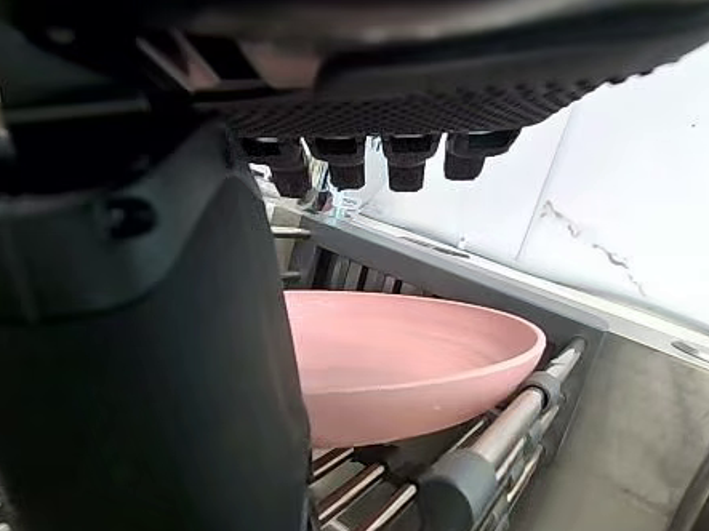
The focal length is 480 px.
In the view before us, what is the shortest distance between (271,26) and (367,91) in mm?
15

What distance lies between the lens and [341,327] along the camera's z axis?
0.30 m

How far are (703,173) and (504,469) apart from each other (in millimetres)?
405

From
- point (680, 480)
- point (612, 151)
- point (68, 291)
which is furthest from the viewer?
point (612, 151)

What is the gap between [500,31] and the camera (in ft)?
0.15

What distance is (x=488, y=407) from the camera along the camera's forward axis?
6.53 inches

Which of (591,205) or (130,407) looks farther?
(591,205)

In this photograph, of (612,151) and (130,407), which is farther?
(612,151)

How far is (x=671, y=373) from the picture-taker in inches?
11.32

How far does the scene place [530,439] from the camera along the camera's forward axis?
17.5 centimetres

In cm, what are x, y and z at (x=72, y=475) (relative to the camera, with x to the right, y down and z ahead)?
(-2.7, 2.0, 4.9)

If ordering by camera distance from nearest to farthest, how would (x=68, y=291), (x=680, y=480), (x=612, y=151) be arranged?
(x=68, y=291), (x=680, y=480), (x=612, y=151)

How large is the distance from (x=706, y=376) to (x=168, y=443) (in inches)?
12.94

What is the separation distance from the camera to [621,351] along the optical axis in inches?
11.89

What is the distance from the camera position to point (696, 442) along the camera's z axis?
28.1cm

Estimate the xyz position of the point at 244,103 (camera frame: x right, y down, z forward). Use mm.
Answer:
(-14, -20, 60)

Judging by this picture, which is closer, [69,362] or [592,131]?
[69,362]

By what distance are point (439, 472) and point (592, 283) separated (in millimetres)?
409

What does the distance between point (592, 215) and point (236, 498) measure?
1.555 ft

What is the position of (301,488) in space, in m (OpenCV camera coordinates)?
(-0.008, 0.032, 0.071)

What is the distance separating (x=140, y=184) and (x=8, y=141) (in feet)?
0.05

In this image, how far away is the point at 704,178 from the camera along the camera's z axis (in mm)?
400

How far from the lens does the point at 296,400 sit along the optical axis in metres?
0.07
